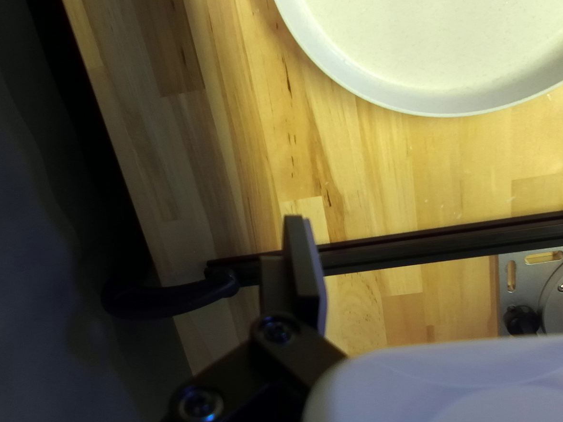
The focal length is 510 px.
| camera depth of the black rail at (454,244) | 41 centimeters. |
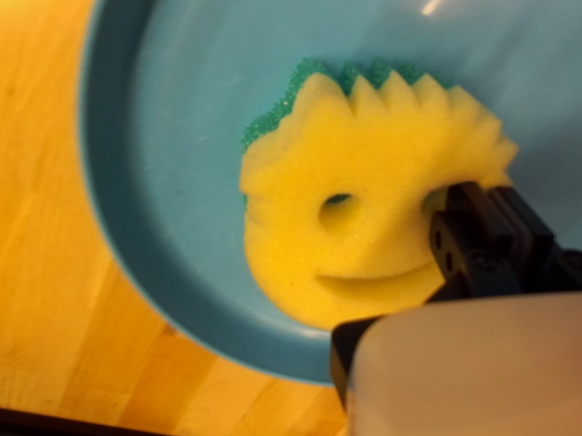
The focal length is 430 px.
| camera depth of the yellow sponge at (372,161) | 14 centimeters. |
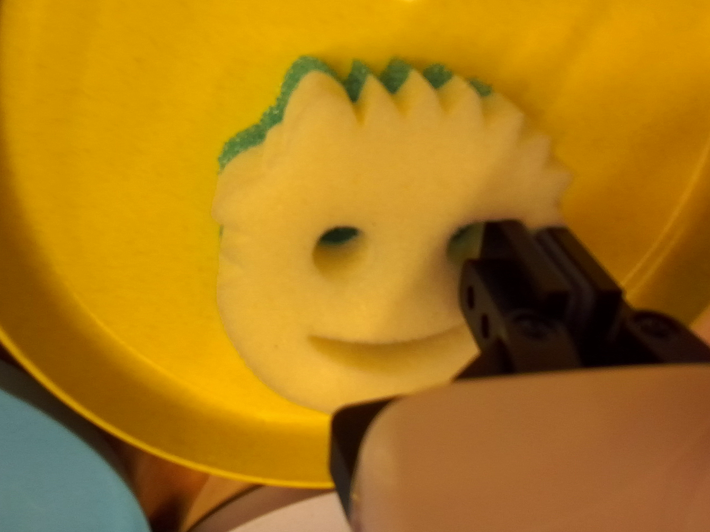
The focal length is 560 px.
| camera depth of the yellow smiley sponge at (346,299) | 16 centimeters. |
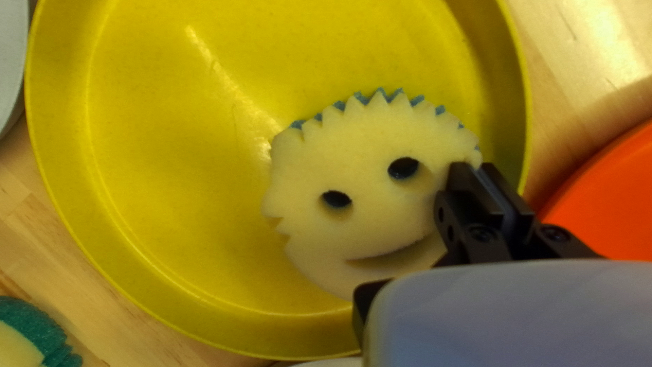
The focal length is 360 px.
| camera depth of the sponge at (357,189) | 16 centimeters. |
